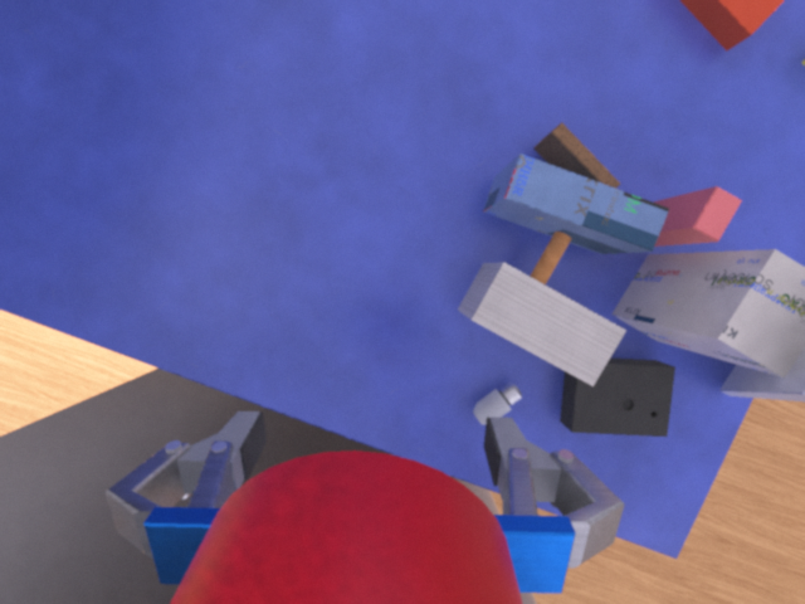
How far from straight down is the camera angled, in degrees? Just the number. 5
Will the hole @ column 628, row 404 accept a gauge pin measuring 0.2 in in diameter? yes
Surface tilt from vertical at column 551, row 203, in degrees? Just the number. 90
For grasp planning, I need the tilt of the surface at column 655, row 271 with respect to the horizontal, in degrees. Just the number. 90
